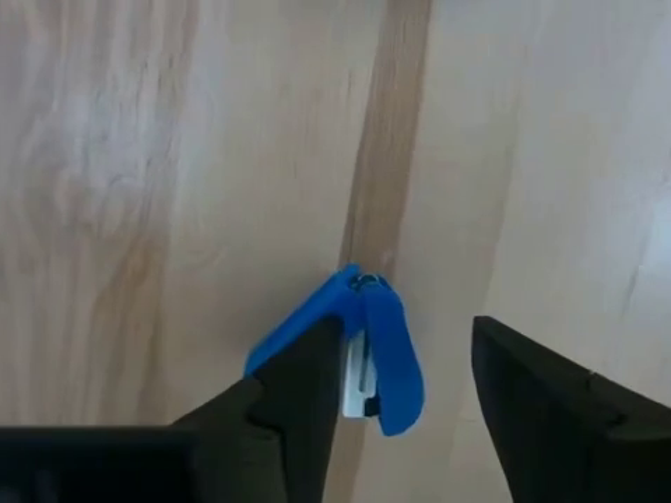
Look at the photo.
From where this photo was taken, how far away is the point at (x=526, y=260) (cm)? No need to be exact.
12 cm
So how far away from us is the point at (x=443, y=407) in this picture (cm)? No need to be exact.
13 cm
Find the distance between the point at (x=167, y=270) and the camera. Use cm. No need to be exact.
12 cm
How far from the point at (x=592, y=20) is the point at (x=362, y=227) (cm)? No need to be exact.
8 cm
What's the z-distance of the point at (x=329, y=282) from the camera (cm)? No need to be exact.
12 cm
